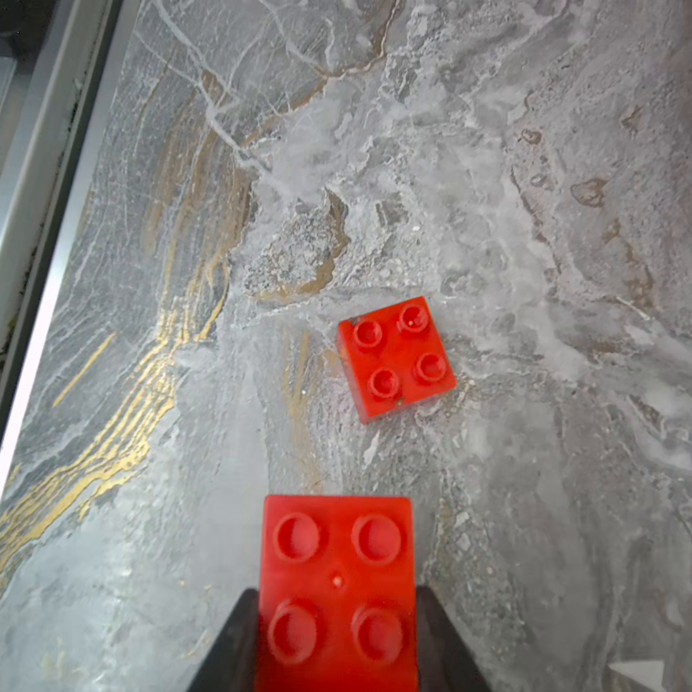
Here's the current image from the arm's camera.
how much do we translate the arm in the plane normal to the approach direction to target the red four-stud lego brick at (335, 589)
Answer: Left: 0.2 centimeters; up: 1.5 centimeters
